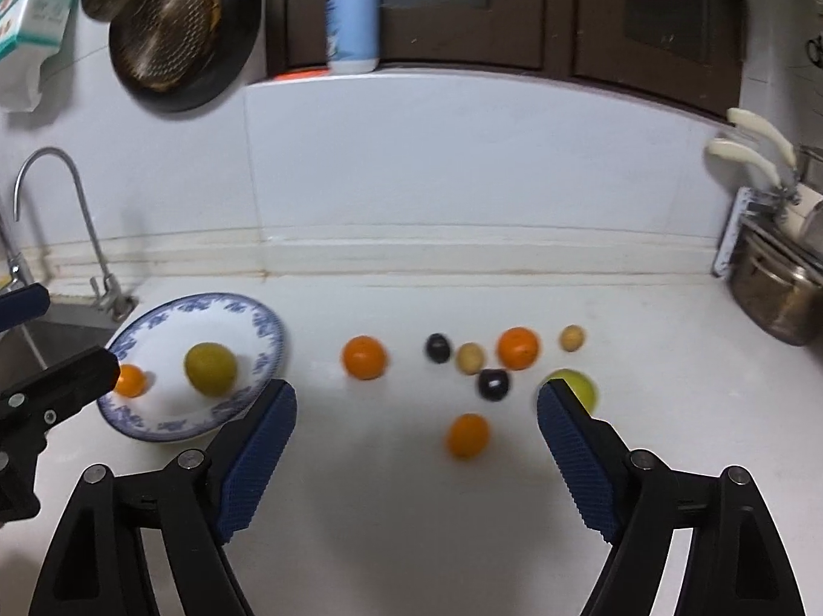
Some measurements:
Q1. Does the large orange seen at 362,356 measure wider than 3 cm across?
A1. yes

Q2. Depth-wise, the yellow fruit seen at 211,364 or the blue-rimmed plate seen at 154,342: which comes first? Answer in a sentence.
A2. The closer one is the yellow fruit.

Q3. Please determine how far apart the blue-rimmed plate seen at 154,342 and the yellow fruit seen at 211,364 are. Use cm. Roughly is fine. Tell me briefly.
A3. About 14 cm, straight-line.

